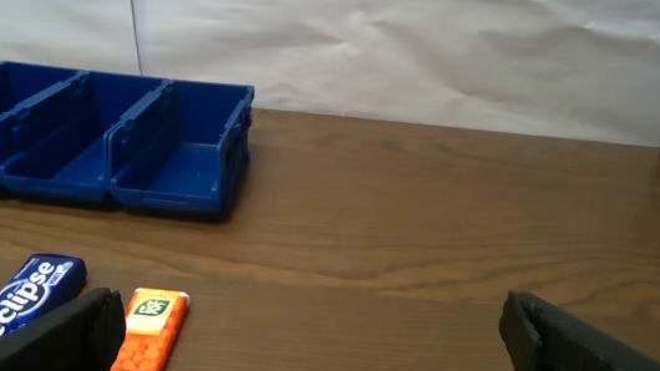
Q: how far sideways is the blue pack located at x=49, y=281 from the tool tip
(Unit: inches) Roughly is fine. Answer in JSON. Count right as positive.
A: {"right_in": -7}
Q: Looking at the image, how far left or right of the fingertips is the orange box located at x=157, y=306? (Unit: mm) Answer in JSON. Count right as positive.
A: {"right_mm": -109}
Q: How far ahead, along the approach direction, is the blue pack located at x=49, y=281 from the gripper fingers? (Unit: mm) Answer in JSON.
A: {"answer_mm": 127}
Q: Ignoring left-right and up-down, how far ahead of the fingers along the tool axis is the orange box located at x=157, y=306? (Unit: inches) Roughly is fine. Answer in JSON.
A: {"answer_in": 5}
